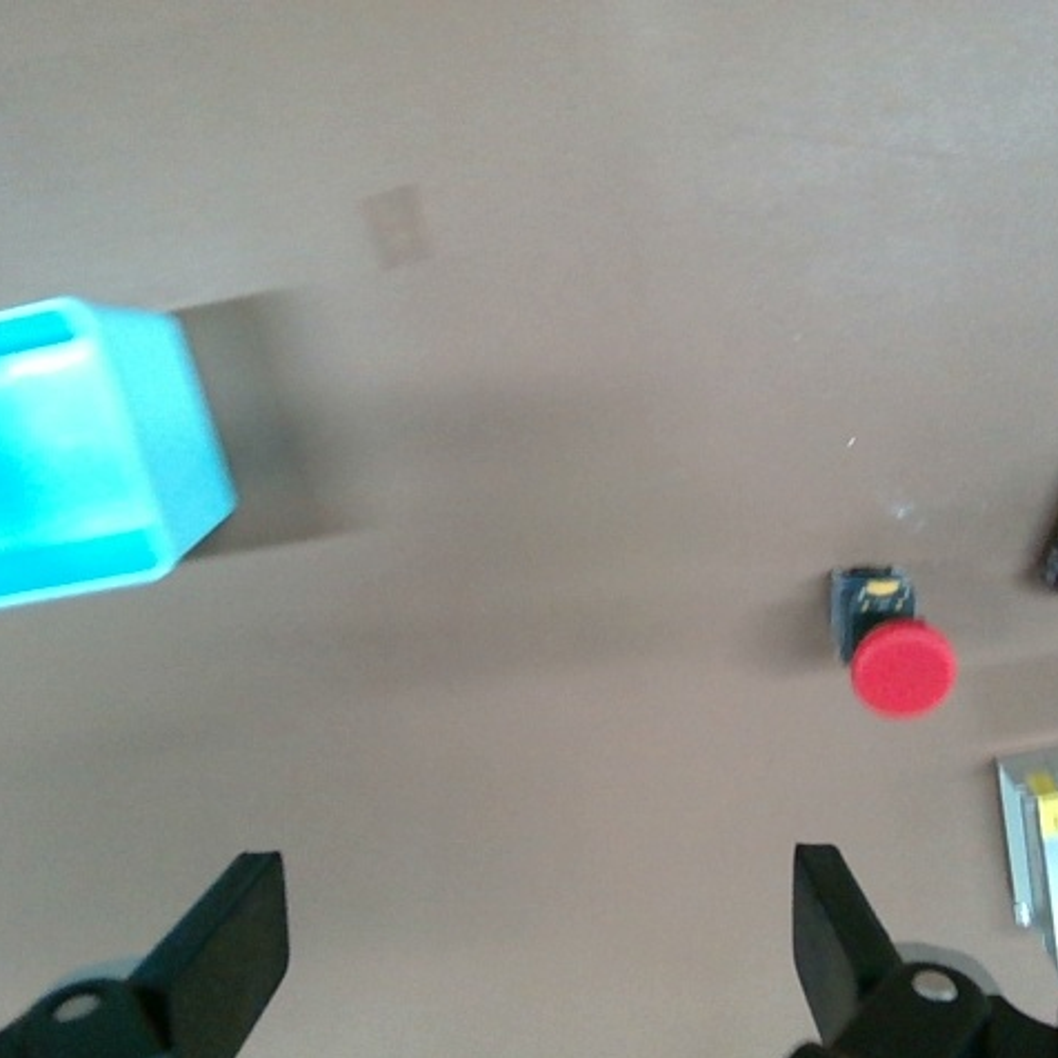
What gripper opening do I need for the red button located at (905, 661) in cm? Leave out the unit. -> 3.8
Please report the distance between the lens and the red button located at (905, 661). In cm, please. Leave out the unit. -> 32.1
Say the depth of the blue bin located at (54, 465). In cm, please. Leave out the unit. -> 40.2
